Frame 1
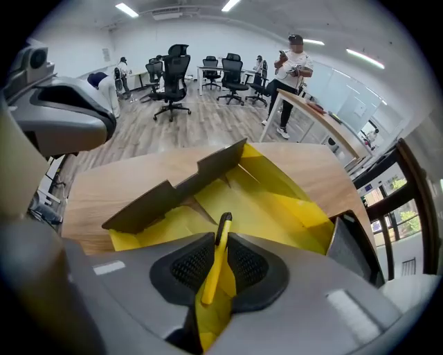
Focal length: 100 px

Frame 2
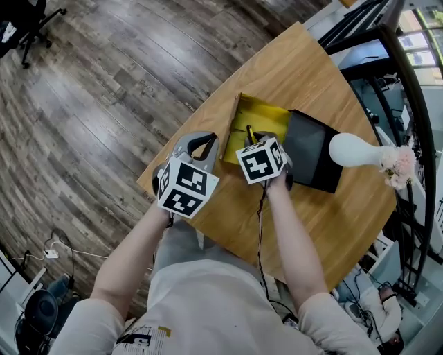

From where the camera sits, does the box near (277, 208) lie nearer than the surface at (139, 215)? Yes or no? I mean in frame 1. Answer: no
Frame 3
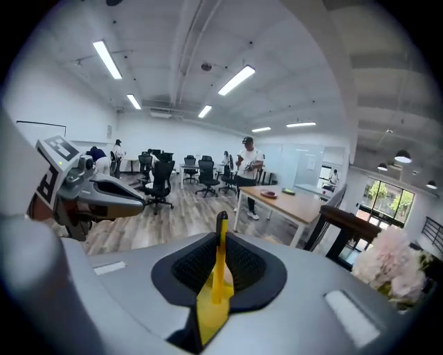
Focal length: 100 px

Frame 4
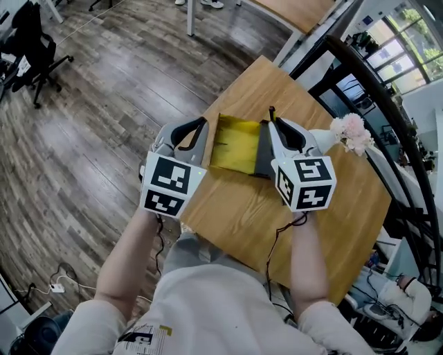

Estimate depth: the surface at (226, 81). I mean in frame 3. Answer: 261.3 centimetres
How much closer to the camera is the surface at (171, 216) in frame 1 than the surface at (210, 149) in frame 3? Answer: 522.4 centimetres
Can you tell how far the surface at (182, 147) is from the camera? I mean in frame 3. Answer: 482.1 centimetres
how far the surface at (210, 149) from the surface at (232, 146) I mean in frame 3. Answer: 132.9 centimetres
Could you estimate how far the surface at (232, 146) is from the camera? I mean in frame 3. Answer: 578.3 centimetres
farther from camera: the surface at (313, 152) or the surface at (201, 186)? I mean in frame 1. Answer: the surface at (313, 152)
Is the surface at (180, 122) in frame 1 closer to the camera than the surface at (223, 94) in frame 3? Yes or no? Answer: yes
